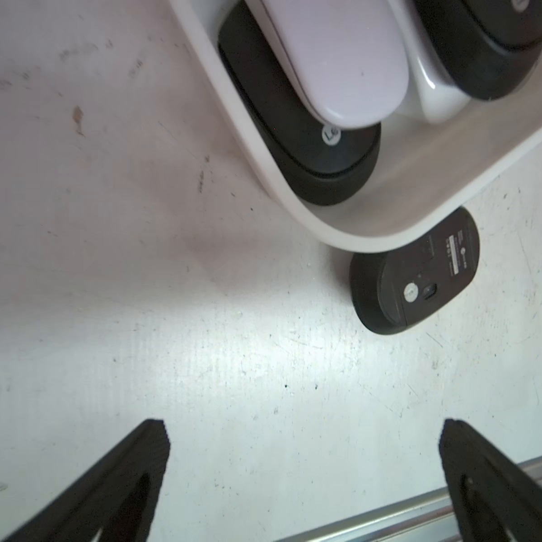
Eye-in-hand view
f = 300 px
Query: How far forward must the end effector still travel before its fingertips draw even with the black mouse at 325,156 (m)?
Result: 0.088 m
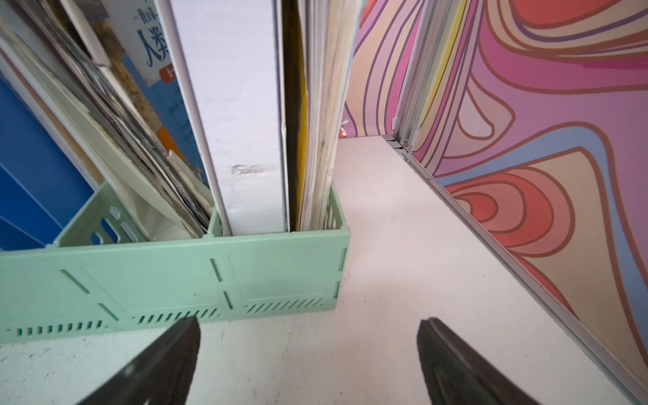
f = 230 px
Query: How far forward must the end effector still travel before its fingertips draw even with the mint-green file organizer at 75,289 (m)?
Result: 0.039 m
